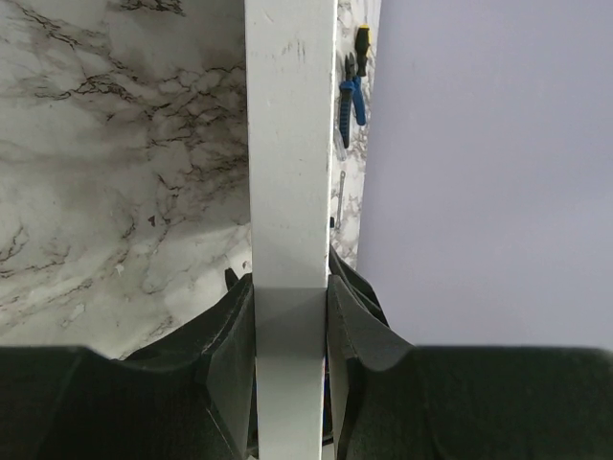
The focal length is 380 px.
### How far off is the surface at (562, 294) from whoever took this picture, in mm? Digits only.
727

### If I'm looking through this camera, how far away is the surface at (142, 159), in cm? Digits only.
28.8

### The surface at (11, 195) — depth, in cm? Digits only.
21.1

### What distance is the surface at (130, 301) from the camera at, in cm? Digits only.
29.8

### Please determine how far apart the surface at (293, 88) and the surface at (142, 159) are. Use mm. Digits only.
223

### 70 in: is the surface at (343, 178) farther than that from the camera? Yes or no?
No.

